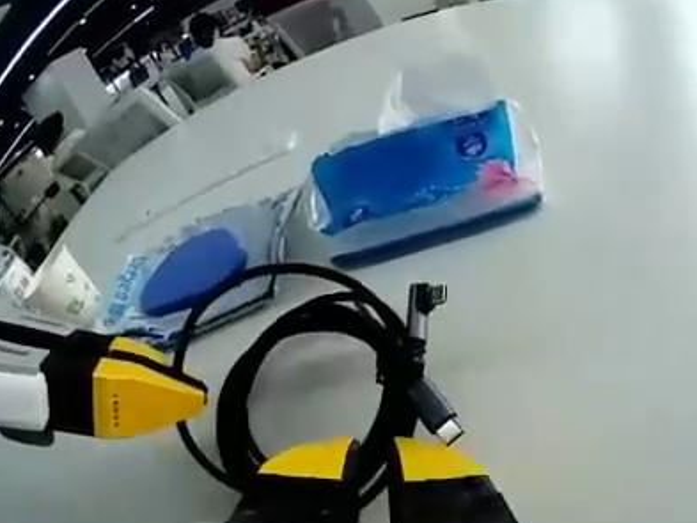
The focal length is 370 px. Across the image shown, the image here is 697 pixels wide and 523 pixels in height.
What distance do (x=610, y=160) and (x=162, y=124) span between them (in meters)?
1.145

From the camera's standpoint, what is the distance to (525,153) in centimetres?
23.1

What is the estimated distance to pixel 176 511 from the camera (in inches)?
6.23

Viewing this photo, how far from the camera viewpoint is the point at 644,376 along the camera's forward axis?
4.73 inches

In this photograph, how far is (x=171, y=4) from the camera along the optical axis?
112.82 inches

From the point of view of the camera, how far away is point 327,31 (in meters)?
1.300

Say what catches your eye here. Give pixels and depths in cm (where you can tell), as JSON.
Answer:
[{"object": "black cable", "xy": [298, 355]}, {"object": "blue tissue pack", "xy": [426, 178], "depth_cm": 22.0}]

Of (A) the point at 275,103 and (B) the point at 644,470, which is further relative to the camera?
(A) the point at 275,103

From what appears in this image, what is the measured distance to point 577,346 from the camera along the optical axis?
14.5 centimetres

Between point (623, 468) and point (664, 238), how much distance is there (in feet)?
0.434

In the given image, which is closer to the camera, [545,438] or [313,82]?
[545,438]

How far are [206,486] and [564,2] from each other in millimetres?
968

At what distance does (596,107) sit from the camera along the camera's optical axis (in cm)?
26.1

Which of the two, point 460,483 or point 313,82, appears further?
point 313,82

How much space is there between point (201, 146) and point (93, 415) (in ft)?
1.981

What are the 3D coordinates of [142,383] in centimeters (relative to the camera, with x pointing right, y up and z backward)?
(-7.7, -4.5, -11.9)

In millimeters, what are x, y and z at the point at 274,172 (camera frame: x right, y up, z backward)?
(-80, 95, -390)

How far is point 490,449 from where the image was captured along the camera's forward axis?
133mm
